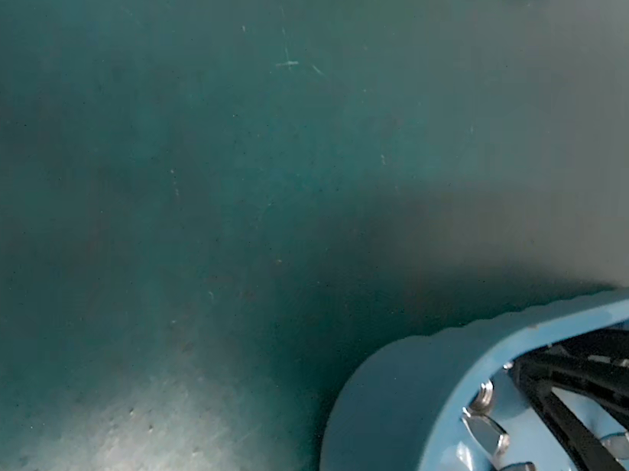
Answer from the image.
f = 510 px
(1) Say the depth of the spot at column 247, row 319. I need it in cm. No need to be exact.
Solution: 17 cm.
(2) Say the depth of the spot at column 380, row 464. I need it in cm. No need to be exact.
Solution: 14 cm.
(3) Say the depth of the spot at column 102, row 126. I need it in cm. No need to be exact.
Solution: 15 cm.
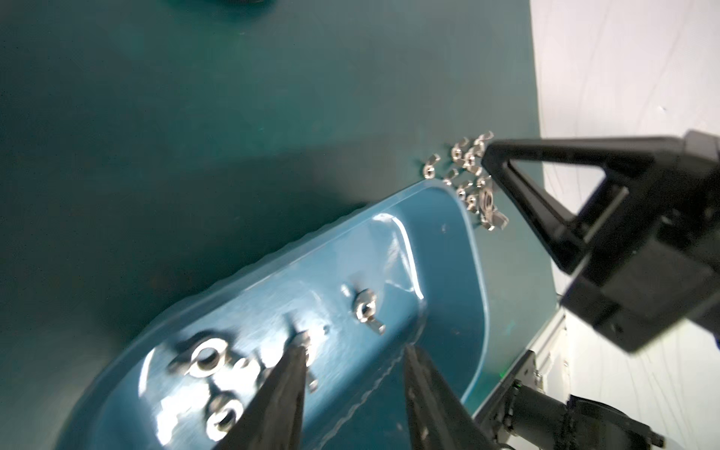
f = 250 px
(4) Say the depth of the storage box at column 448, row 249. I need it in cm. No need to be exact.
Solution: 23 cm.
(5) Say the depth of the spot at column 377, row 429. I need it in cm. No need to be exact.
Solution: 19 cm.
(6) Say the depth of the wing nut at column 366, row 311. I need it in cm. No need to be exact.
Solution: 22 cm.
